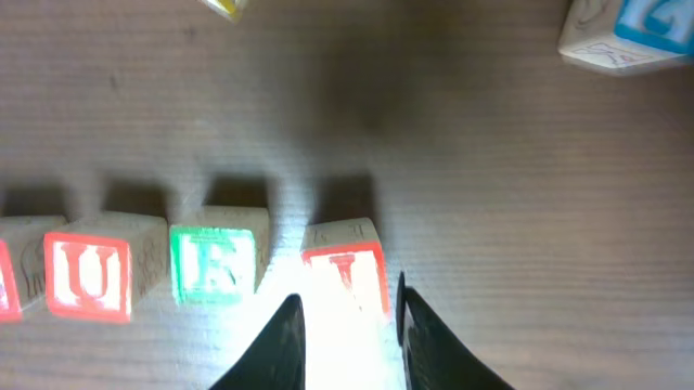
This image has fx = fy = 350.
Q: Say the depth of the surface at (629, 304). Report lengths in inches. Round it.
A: 7 in
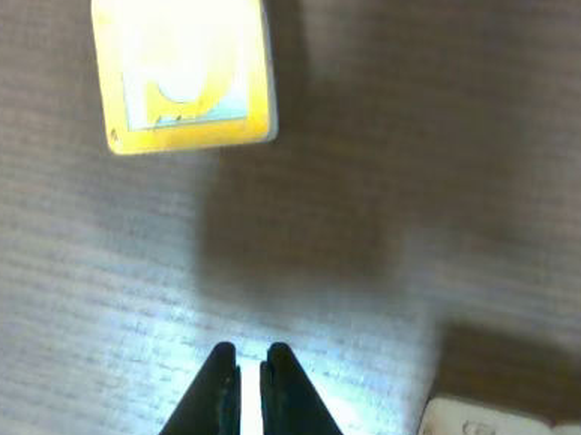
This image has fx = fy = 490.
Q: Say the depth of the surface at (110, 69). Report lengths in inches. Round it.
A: 3 in
